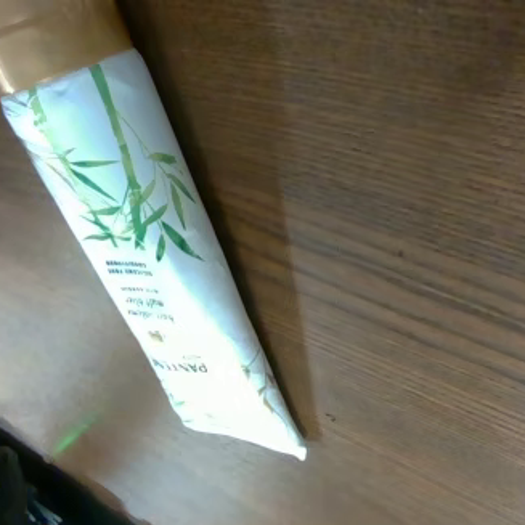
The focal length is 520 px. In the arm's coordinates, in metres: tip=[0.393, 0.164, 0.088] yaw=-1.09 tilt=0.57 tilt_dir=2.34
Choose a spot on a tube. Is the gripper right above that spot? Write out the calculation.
Tube: pixel (61, 61)
Going straight down, the gripper lands at: (439, 256)
Error right in the picture ≈ -0.111 m
Error up in the picture ≈ 0.052 m
Picture right, in the arm's axes = (cos(yaw), sin(yaw)) = (cos(-1.09), sin(-1.09)) = (0.462, -0.887)
Picture up, in the arm's axes = (-sin(yaw), cos(yaw)) = (0.887, 0.462)
Move = error right * picture right + error up * picture up = -0.111 * (0.462, -0.887) + 0.052 * (0.887, 0.462) = (-0.005, 0.122) m
Target = tip + move = (0.393, 0.164) + (-0.005, 0.122) = (0.388, 0.286) m
Distance to move = sqrt((-0.005)^2 + 0.122^2) = 0.122 m
Lined up (within 0.02 m)? 0.122 >= 0.02, so no
